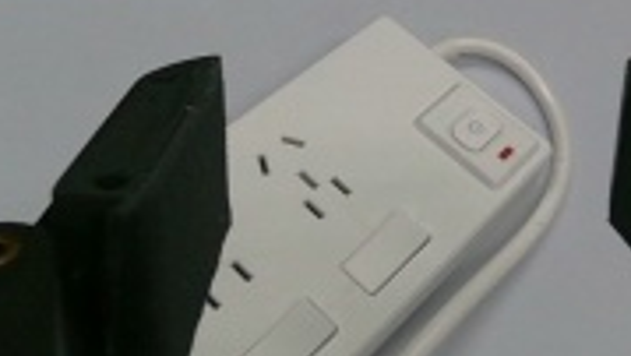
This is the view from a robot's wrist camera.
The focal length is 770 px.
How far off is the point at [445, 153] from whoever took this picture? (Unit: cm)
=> In this image, the depth of the point at [445, 153] is roughly 26.7 cm.
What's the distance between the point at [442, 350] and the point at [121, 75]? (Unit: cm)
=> The estimated distance from the point at [121, 75] to the point at [442, 350] is 16.0 cm.
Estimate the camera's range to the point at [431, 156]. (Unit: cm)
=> The point at [431, 156] lies at roughly 26.6 cm from the camera.
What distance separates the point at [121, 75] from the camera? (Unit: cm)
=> Seen from the camera, the point at [121, 75] lies at a depth of 30.4 cm.
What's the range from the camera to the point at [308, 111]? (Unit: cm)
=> The depth of the point at [308, 111] is 27.3 cm.
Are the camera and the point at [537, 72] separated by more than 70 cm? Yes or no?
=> no
